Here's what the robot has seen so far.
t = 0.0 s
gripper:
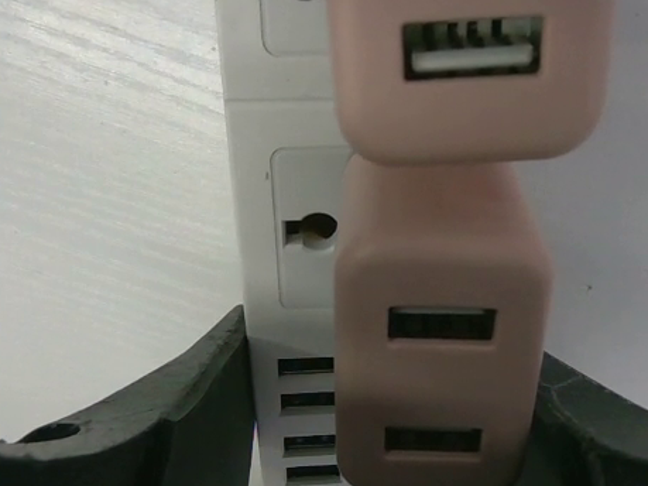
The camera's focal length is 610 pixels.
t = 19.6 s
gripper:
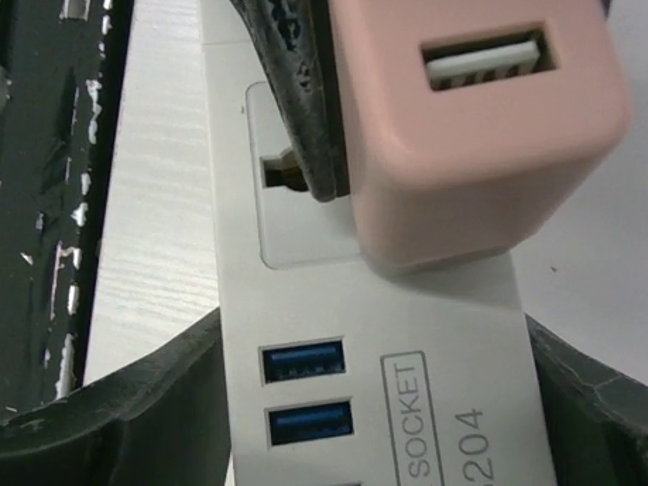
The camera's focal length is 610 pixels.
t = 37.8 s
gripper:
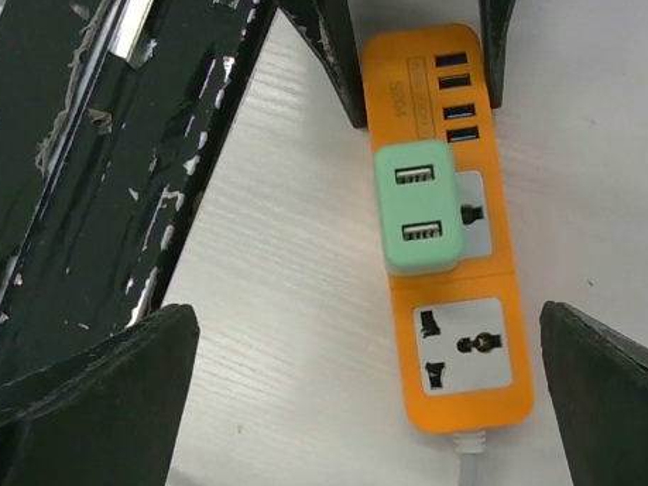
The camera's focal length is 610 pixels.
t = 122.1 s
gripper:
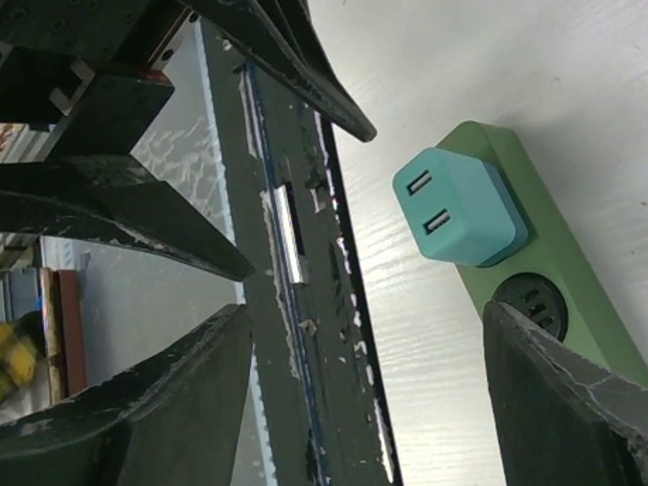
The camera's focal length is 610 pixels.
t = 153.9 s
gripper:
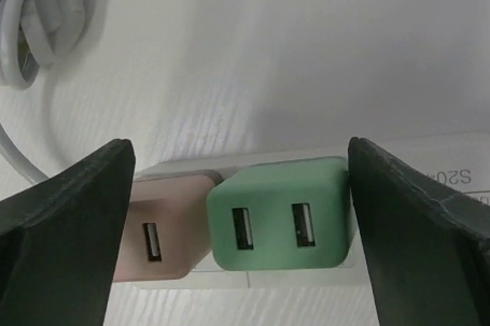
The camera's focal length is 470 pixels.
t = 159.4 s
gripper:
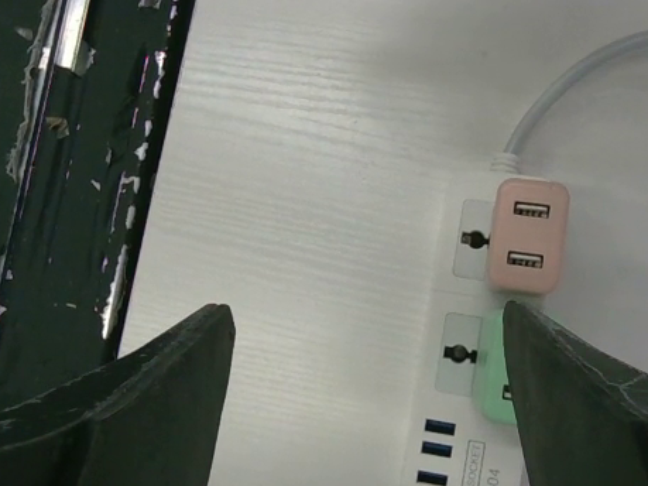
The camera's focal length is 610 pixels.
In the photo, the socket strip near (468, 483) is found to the right of the gripper.
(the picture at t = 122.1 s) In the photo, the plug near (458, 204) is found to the right of the gripper.
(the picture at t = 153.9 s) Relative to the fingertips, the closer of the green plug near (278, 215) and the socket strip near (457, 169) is the green plug.
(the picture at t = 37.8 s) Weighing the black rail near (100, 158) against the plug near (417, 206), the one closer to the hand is the plug.
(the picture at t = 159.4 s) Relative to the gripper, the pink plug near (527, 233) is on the right.
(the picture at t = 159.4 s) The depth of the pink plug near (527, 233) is 216 millimeters.
